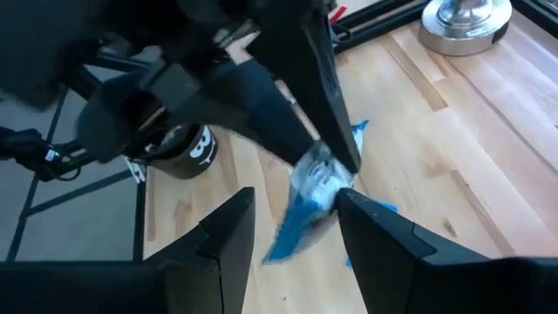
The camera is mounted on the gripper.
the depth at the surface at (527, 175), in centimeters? 34.7
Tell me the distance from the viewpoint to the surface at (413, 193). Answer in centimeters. 38.1
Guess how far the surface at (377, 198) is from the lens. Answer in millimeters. 394
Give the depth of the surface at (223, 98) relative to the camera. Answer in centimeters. 11.3
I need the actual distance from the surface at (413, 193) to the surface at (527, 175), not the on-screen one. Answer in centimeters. 13.2
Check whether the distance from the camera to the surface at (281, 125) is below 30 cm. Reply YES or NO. YES.
